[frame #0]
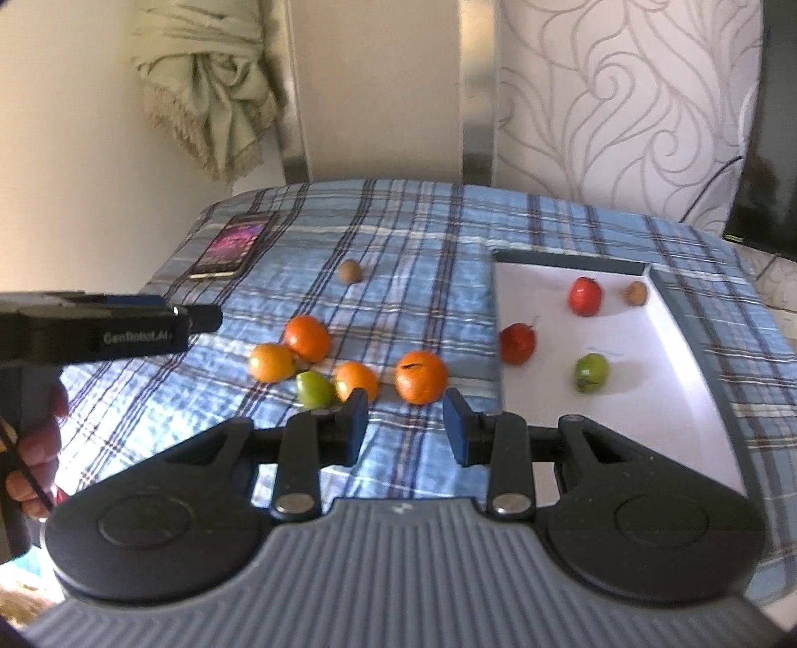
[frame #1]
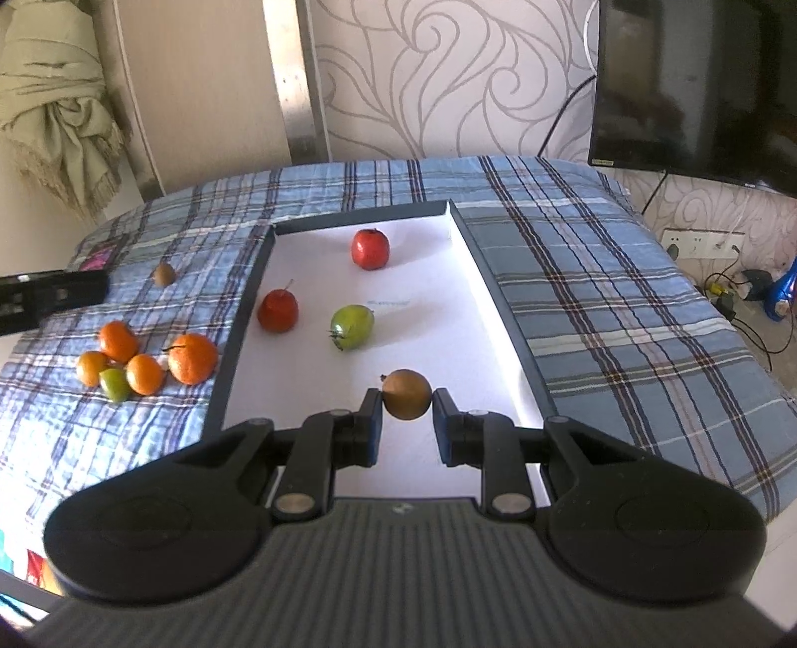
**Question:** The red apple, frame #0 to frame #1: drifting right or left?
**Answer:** left

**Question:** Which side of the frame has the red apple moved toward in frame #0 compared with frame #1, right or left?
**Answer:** right

